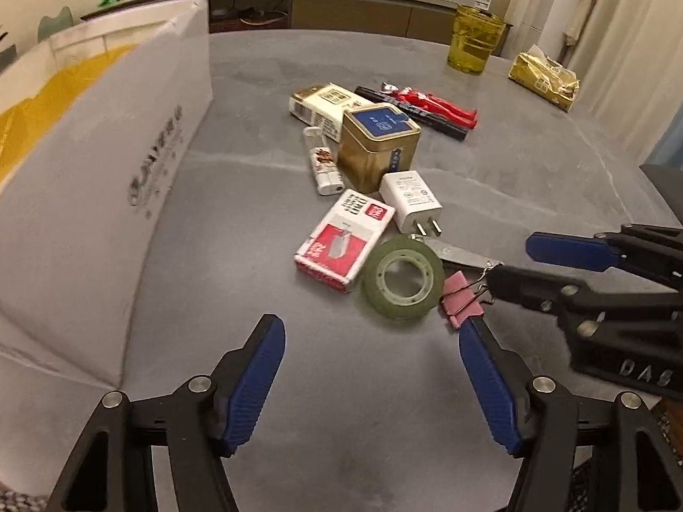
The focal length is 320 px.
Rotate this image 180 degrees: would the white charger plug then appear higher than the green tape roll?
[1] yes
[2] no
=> 2
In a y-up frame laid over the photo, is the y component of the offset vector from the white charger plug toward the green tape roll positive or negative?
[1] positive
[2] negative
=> 2
